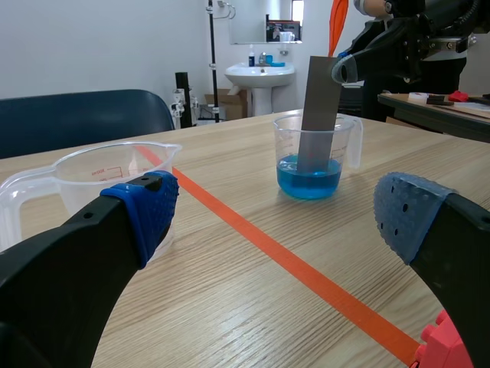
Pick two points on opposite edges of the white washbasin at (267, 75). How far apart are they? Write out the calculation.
True size ~ 57.3 cm
Opposite edges: (225, 75), (292, 76)
Size in the image = sqrt((292 - 225)**2 + (76 - 75)**2) = 67 px
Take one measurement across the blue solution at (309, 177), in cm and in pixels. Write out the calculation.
True size ~ 7.4 cm
Opposite edges: (277, 174), (338, 181)
Size in the image = sqrt((338 - 277)**2 + (181 - 174)**2) = 61 px
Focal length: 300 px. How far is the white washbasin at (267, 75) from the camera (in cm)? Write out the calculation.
Depth = focal length * true size / size in the image = 300 * 57.3 / 67 = 256.6 cm
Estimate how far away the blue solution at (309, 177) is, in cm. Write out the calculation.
Depth = focal length * true size / size in the image = 300 * 7.4 / 61 = 36.4 cm
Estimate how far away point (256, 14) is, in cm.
266.3
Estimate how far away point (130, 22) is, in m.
1.983
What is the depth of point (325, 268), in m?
0.250
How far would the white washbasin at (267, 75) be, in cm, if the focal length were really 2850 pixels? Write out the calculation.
Depth = focal length * true size / size in the image = 2850 * 57.3 / 67 = 2437.4 cm
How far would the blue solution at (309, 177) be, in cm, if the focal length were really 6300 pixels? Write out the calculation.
Depth = focal length * true size / size in the image = 6300 * 7.4 / 61 = 764.3 cm
